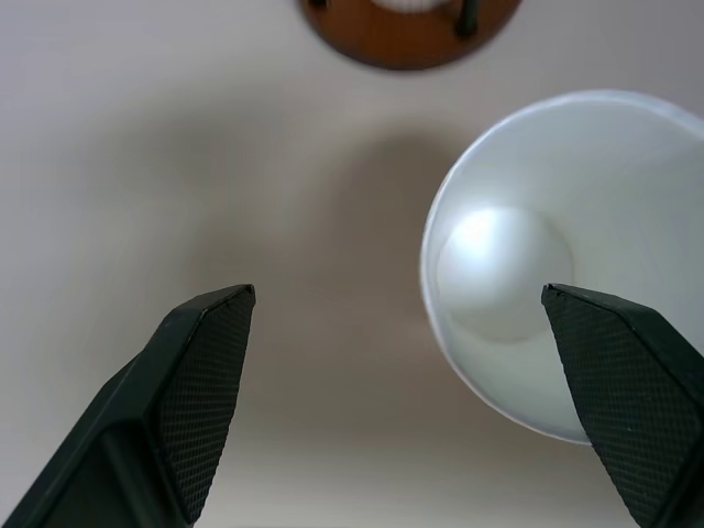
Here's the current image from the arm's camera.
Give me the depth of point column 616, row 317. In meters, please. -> 0.08 m
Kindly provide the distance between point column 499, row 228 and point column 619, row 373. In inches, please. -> 4 in
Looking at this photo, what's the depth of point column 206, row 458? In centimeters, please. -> 7 cm
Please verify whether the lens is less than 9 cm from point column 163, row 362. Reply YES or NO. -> YES
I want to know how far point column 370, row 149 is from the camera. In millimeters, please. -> 189 mm
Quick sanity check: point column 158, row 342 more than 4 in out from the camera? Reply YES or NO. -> NO
